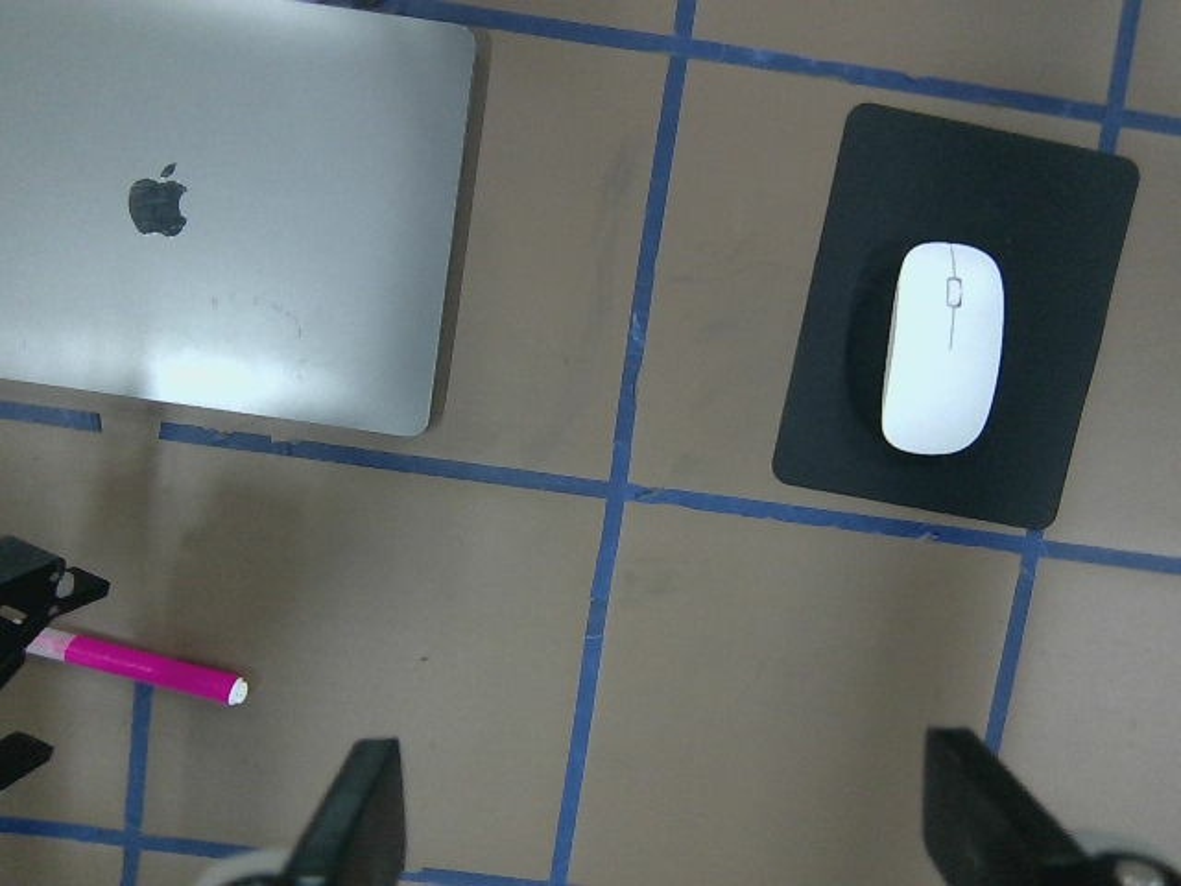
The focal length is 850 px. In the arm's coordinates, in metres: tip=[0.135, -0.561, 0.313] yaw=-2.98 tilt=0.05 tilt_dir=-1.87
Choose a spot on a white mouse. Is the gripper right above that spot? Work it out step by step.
White mouse: pixel (949, 299)
Spot straight below the gripper: (606, 520)
Gap right in the picture ≈ 0.179 m
Gap up in the picture ≈ 0.116 m
Picture right, in the arm's axes = (cos(yaw), sin(yaw)) = (cos(-2.98), sin(-2.98)) = (-0.987, -0.161)
Picture up, in the arm's axes = (-sin(yaw), cos(yaw)) = (0.161, -0.987)
Move = gap right × picture right + gap up × picture up = 0.179 × (-0.987, -0.161) + 0.116 × (0.161, -0.987) = (-0.158, -0.143) m
New position = tip + move = (0.135, -0.561) + (-0.158, -0.143) = (-0.023, -0.704) m
Length of the move = √((-0.158)² + (-0.143)²) = 0.213 m
Lined up (within 0.02 m)? 0.213 ≥ 0.02, so no
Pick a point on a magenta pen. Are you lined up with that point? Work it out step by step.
Magenta pen: pixel (93, 654)
Spot straight below the gripper: (606, 520)
Gap right in the picture ≈ -0.282 m
Gap up in the picture ≈ -0.066 m
Picture right, in the arm's axes = (cos(yaw), sin(yaw)) = (cos(-2.98), sin(-2.98)) = (-0.987, -0.161)
Picture up, in the arm's axes = (-sin(yaw), cos(yaw)) = (0.161, -0.987)
Move = gap right × picture right + gap up × picture up = -0.282 × (-0.987, -0.161) + (-0.066) × (0.161, -0.987) = (0.268, 0.111) m
New position = tip + move = (0.135, -0.561) + (0.268, 0.111) = (0.403, -0.450) m
Length of the move = √(0.268² + 0.111²) = 0.290 m
Lined up (within 0.02 m)? 0.290 ≥ 0.02, so no
